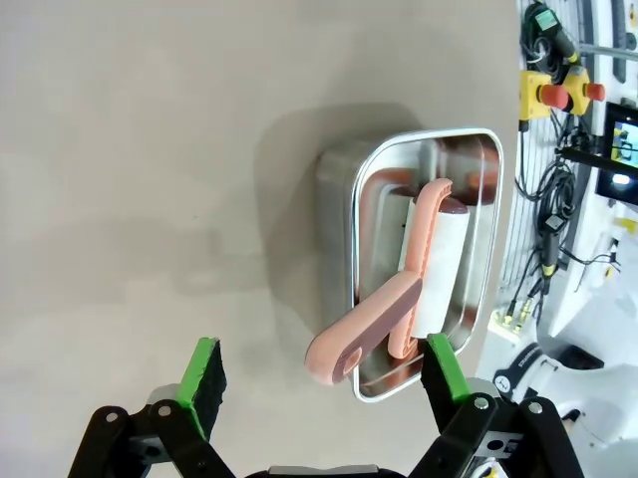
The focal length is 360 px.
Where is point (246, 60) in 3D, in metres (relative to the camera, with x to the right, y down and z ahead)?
(-0.038, -0.099, 0.175)

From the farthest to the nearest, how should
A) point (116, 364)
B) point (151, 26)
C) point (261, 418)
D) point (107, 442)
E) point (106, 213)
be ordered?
point (261, 418), point (116, 364), point (106, 213), point (151, 26), point (107, 442)

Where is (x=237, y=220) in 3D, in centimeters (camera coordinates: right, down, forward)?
(-4.7, -1.4, 20.7)

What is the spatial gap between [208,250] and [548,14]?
63.5 cm

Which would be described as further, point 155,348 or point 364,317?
point 155,348

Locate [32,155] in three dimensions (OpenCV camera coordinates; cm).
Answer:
(-14.2, -4.4, 13.6)

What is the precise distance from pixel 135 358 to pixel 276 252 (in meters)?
0.12

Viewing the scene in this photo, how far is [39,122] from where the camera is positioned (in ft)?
0.44

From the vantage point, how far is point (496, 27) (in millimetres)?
253

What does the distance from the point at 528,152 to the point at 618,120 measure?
0.40 meters

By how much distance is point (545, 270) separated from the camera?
74.5 cm

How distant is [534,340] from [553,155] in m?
0.39

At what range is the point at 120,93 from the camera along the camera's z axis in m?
0.15

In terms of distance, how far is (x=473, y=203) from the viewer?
0.25 metres

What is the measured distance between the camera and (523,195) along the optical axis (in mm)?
621

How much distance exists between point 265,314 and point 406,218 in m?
0.13

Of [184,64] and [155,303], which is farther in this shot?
[155,303]

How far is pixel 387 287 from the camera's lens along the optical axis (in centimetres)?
20.6

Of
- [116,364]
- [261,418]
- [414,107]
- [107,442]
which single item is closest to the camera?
[107,442]

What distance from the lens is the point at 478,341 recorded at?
419 mm

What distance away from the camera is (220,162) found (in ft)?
0.62

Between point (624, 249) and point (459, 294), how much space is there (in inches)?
44.74

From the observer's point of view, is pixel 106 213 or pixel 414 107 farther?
pixel 414 107
